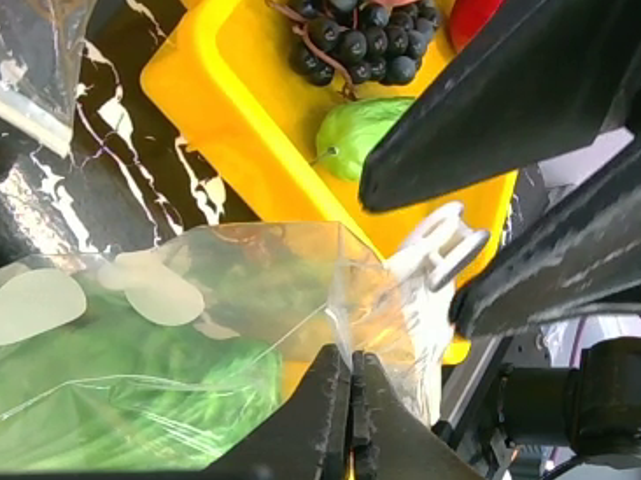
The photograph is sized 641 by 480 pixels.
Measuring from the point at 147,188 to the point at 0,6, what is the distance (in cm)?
9.9

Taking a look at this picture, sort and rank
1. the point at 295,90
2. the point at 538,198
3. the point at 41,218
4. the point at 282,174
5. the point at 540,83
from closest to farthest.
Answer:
the point at 540,83
the point at 41,218
the point at 282,174
the point at 295,90
the point at 538,198

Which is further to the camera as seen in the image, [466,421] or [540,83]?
[466,421]

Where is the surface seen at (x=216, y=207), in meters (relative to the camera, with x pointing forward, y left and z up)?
(0.356, 0.053, 0.016)

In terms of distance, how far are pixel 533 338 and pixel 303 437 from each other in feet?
1.807

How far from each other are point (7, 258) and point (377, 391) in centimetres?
20.7

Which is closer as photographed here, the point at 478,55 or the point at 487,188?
the point at 478,55

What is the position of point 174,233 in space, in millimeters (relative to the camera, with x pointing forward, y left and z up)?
(334, 70, 3)

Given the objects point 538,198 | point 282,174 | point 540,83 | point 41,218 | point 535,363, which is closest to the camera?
point 540,83

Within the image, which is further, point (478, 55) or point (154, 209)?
point (154, 209)

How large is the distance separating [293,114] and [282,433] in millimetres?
326

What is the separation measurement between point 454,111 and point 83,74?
0.225 m

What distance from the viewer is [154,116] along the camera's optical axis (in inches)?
13.21

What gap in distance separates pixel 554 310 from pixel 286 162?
20.3 centimetres

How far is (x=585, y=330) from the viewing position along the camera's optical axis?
73.6cm

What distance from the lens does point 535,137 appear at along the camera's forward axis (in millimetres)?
149

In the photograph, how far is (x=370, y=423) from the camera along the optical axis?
9.7 cm

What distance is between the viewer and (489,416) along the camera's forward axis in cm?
52.2

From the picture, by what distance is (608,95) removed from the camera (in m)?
0.152

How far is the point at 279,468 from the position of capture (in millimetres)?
81

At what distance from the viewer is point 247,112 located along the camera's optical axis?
293 millimetres

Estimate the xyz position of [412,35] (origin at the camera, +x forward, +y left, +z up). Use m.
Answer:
(0.435, -0.058, 0.128)

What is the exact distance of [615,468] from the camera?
1.567 ft
